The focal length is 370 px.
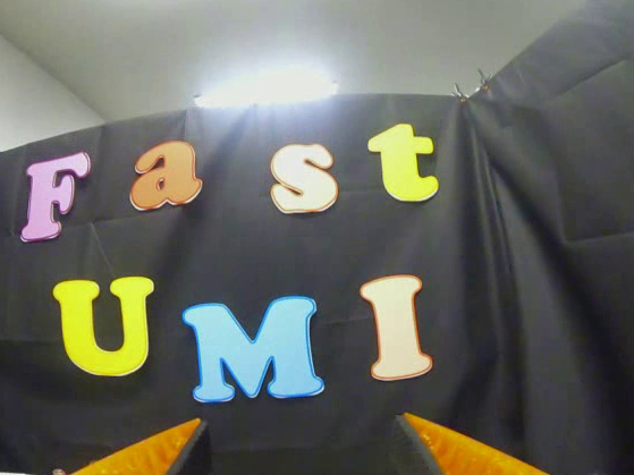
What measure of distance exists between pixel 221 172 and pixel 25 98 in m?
2.312

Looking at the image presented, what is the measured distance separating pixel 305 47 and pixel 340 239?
2.241m

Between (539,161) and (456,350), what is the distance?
0.583 m

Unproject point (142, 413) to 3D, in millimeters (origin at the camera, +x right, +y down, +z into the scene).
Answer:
(-466, 524, 784)

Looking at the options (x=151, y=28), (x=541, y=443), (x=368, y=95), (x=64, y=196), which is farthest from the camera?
(x=151, y=28)

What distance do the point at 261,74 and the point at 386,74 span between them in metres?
1.049

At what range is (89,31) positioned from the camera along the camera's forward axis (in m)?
1.791

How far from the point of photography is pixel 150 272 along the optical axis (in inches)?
35.12

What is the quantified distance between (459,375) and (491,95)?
3.081 ft

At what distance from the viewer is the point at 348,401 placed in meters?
0.835

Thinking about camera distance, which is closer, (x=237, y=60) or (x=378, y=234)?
(x=378, y=234)

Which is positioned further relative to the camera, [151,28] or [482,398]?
[151,28]

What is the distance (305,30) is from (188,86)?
117.8 cm

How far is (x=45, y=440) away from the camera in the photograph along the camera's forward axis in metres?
0.711

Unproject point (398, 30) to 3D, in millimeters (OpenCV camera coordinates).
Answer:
(619, -1763, 2239)

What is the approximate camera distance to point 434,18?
2068 millimetres

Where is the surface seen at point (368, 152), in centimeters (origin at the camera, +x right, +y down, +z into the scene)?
(15.3, -29.0, 106.0)

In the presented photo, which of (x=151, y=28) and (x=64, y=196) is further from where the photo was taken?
(x=151, y=28)

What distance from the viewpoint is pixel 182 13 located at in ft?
6.205

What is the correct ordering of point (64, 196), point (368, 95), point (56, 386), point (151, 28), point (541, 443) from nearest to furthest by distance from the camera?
point (541, 443) < point (56, 386) < point (64, 196) < point (368, 95) < point (151, 28)

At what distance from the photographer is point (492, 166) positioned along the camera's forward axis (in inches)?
38.14

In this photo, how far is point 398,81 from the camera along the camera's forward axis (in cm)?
291.8

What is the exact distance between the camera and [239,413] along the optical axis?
81.3 cm
